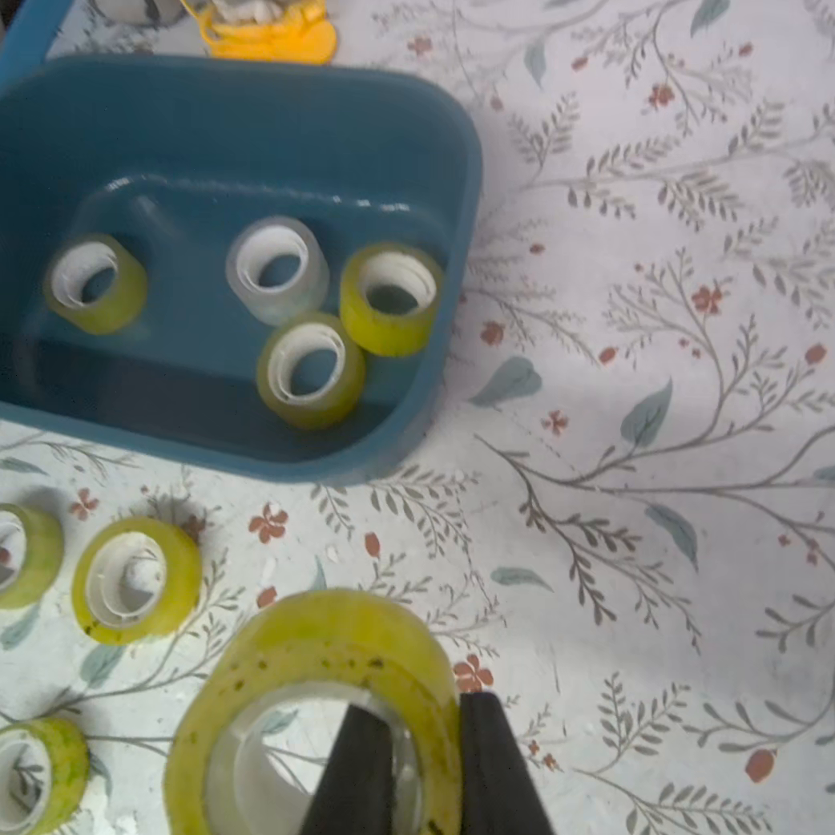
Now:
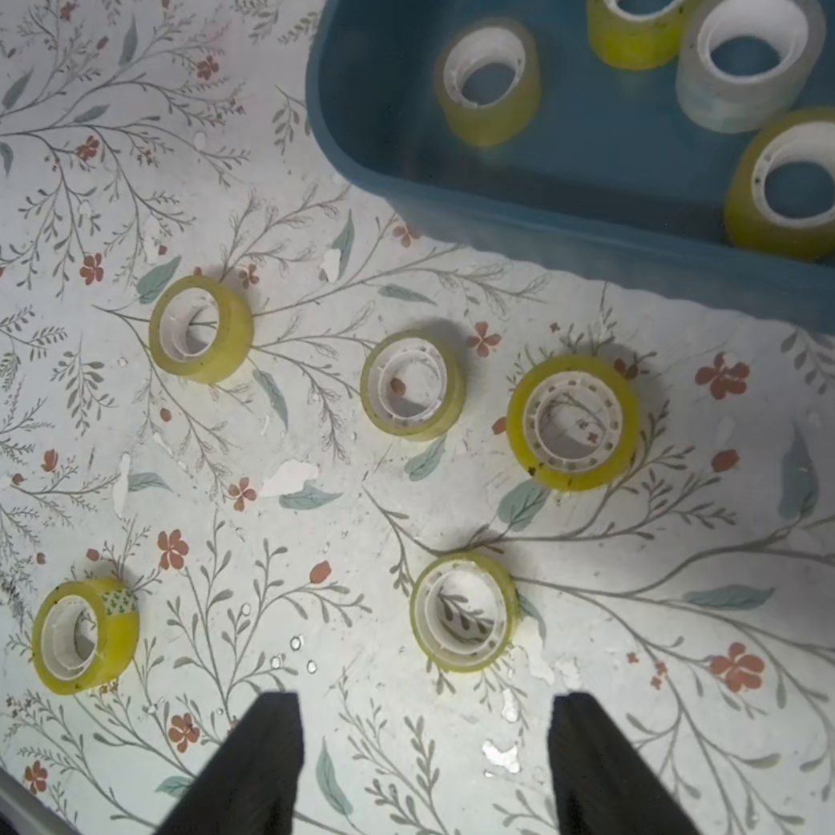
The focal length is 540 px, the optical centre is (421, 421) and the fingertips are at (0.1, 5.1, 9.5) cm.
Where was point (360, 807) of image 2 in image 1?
out of view
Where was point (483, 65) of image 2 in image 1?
[98, 270]
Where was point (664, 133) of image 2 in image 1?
[230, 324]
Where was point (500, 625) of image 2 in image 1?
[45, 792]
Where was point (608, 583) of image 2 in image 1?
[168, 728]
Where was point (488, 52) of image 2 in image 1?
[98, 260]
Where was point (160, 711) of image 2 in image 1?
out of view
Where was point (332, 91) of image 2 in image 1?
out of view
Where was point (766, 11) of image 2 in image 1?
[287, 240]
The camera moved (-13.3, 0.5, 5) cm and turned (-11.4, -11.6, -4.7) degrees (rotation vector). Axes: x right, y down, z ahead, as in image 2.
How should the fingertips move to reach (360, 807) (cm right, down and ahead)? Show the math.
Match in image 1: out of view, so can't triangulate
Depth ≈ 22.0 cm
Right of the camera ≈ -2.5 cm
Down from the camera ≈ 14.7 cm
From the fingertips = (right, down, depth) - fingertips = (-2.5, 14.7, 22.0) - (0.1, 5.1, 9.5) = (-2.6, 9.6, 12.5) cm
Between the fingers? no
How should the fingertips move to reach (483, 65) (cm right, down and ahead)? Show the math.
Match in image 1: (98, 270)
Lens distortion: small
Corrected for the turn = (98, 270) rotated by (11.4, 11.6, 4.7) degrees = (230, 144)
Disparity in x = 230 - 483 = -253 px
Pixels from centre = 230 - 421 = -191 px
Depth = (focal length * move right - pixels from centre * move ahead) / disparity = (540 * (-13.3) - (-191) * 5) / (-253) = (-7182 - (-955)) / (-253) = -6227 / (-253) = 24.6 cm
Right of the camera ≈ 2.8 cm
Down from the camera ≈ -15.1 cm
From the fingertips = (right, down, depth) - fingertips = (2.8, -15.1, 24.6) - (0.1, 5.1, 9.5) = (2.7, -20.2, 15.1) cm
Between the fingers? no
